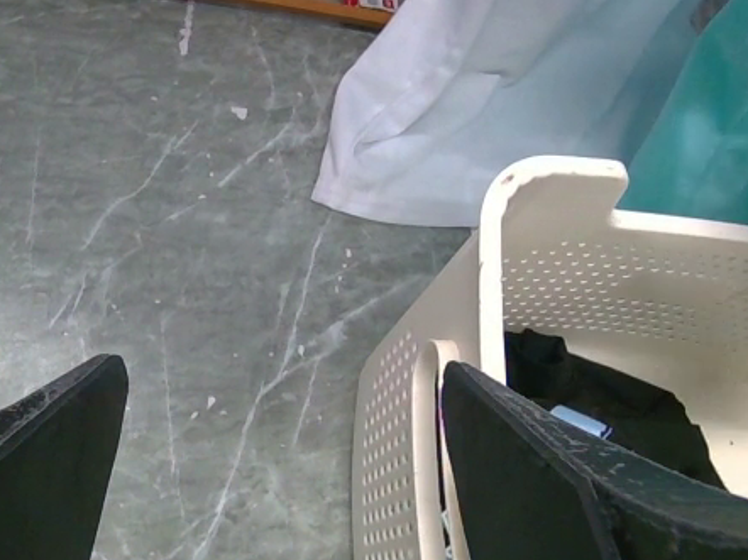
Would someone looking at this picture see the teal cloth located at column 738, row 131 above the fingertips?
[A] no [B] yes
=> B
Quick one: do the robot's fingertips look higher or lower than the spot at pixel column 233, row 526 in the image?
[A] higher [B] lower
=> A
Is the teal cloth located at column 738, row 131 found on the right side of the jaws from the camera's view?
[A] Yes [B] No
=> A
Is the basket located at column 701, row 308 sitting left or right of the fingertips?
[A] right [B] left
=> A
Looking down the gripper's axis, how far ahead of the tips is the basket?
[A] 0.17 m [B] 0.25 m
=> A
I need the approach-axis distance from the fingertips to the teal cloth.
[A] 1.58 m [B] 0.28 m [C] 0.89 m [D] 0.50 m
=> B
